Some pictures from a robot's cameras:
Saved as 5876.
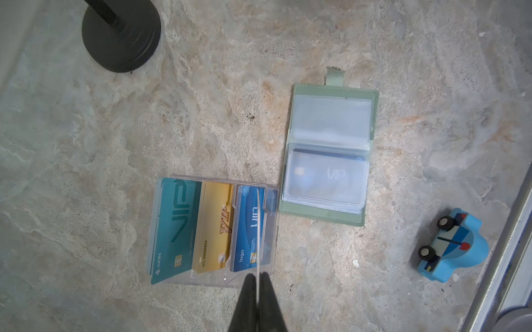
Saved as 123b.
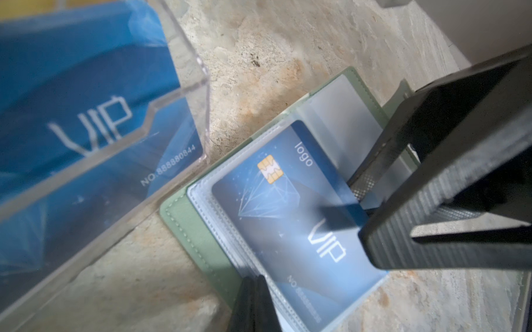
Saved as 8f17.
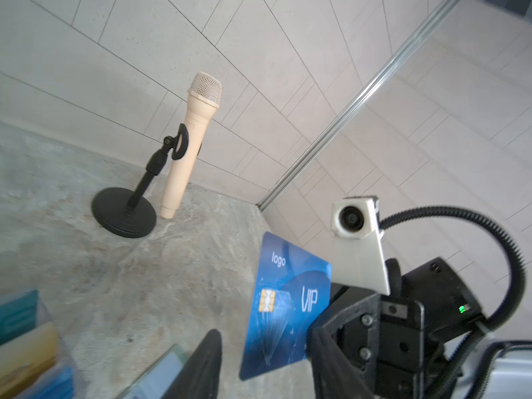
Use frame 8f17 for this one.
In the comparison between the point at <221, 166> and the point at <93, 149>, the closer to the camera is the point at <93, 149>.
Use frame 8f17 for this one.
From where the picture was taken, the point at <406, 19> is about 28.4 inches away.
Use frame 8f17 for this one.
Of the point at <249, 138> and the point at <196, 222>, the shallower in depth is the point at <196, 222>.
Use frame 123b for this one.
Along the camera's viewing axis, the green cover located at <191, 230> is 3.4 inches out.
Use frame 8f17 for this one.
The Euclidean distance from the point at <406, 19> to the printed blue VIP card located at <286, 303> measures 36.7 inches.
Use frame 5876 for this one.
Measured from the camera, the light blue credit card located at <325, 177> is 8.9 inches away.
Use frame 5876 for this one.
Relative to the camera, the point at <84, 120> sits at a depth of 11.0 inches.
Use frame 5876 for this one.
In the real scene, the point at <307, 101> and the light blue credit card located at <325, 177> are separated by 3.7 inches, point to point.
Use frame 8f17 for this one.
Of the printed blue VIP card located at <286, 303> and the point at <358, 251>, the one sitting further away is the point at <358, 251>.
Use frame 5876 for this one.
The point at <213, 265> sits 7.7 inches from the camera.
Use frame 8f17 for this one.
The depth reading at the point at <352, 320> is 6.3 inches.
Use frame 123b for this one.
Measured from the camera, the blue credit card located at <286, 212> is 3.7 inches away.
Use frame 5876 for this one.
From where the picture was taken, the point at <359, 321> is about 8.8 inches away.
